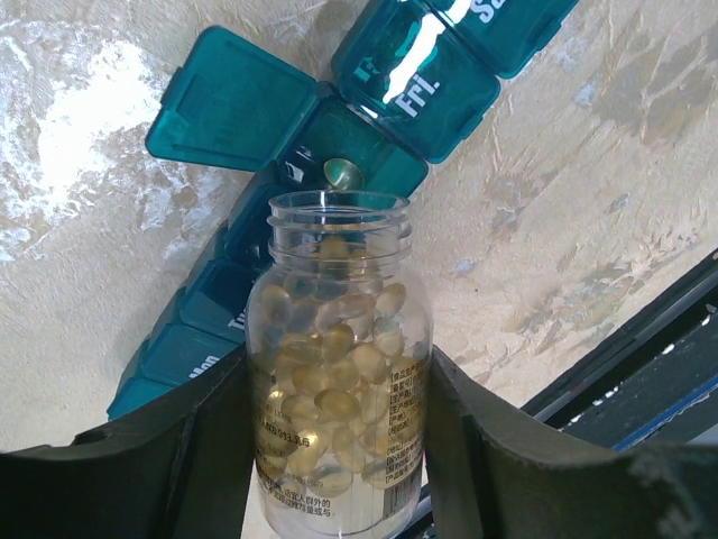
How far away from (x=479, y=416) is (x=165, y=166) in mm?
115

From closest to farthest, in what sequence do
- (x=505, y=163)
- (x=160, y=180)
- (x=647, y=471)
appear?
(x=647, y=471), (x=160, y=180), (x=505, y=163)

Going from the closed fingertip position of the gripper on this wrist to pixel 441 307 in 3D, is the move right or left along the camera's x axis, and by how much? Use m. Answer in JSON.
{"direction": "right", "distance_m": 0.041}

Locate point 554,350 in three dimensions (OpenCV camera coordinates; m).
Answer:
(0.100, 0.041, 0.230)

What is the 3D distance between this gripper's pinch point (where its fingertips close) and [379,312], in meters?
0.046

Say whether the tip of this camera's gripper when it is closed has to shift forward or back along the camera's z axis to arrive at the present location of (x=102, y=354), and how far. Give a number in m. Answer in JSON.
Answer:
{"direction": "forward", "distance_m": 0.022}

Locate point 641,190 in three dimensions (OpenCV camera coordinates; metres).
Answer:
(0.113, -0.034, 0.178)

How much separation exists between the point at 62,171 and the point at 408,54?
0.106 meters

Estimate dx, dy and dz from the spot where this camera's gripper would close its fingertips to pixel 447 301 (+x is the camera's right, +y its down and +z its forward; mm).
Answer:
(44, -12, 44)

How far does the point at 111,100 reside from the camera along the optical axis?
12.0cm

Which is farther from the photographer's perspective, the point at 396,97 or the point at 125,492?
the point at 396,97

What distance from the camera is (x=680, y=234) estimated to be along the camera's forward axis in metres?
0.198

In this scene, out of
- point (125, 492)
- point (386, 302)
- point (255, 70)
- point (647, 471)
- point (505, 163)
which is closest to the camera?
point (647, 471)

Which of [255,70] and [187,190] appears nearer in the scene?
[255,70]

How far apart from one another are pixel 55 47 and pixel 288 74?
66 millimetres

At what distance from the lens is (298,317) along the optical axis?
104mm

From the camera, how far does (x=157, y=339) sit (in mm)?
144

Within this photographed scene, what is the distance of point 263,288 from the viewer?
0.110m

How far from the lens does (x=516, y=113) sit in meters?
0.148

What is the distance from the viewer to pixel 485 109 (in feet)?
0.391

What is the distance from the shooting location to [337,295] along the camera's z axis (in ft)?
0.341

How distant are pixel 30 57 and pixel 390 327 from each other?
4.51 inches

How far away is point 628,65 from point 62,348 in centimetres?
22.7

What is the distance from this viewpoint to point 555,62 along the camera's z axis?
0.140 meters

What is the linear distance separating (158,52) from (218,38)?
0.172 ft

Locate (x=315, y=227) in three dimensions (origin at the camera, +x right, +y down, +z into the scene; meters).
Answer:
(-0.012, -0.011, 0.102)

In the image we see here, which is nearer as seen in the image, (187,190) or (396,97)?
(396,97)
